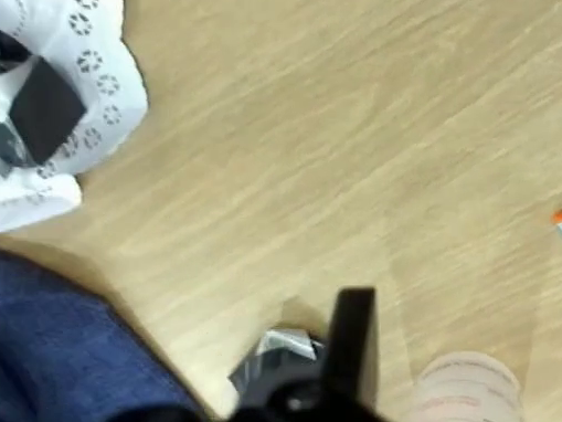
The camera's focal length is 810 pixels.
Can you tell if the table located at (389, 70) is more than 95 cm away from the camera? (yes/no)

no

From the camera, how far is the surface at (167, 157)?

Roughly 48.4 cm.

Can you estimate how far the table located at (389, 70) is from the surface at (167, 157)?

It's about 14.0 cm.

Tell me the distance from the viewpoint to the surface at (128, 139).

Somewhere near 48.6 cm.

Between the surface at (417, 238) and the surface at (21, 133), what's the distance?

About 21.7 cm.

Tell me the distance between the camera and the surface at (448, 7).

Around 40.8 cm.

Can you tell me whether the surface at (89, 140) or the surface at (444, 18) is closer to the camera?

That would be the surface at (444, 18).

How far does the camera sit from the surface at (21, 133)?

Somewhere near 45.8 cm.

